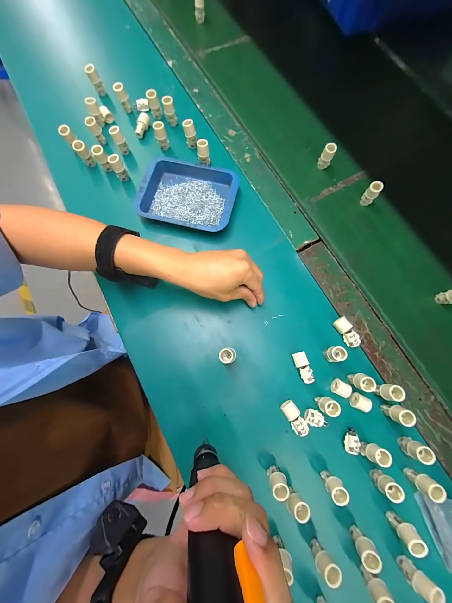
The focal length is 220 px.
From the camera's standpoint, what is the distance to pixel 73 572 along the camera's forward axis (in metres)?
0.223

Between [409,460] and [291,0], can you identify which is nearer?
[409,460]

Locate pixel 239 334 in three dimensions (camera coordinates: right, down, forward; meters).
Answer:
(0.020, 0.050, 0.331)

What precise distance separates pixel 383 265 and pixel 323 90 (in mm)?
510

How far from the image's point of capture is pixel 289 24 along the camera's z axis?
0.500m

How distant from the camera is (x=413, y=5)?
0.468m

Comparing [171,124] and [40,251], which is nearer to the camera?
[40,251]

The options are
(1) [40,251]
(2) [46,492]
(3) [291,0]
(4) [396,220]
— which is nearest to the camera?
(2) [46,492]

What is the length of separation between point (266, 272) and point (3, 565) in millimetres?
393

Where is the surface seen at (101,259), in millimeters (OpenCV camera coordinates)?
(-143, -48, 251)

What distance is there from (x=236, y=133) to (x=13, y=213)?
384mm

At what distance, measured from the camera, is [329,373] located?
31.9cm

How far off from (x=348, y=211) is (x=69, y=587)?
61.5 centimetres

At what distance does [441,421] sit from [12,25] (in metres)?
1.521

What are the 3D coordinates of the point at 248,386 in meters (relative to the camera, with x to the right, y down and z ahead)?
(0.033, 0.123, 0.316)

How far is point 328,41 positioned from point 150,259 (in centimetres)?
65.9

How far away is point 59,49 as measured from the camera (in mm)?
747

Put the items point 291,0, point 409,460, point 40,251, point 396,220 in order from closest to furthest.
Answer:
point 40,251 → point 409,460 → point 396,220 → point 291,0

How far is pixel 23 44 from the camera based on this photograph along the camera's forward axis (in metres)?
0.745

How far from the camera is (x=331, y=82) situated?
54.3 cm

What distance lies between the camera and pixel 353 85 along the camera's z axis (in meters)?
0.534

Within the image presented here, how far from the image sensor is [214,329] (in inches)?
13.01

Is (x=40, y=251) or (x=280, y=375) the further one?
(x=280, y=375)
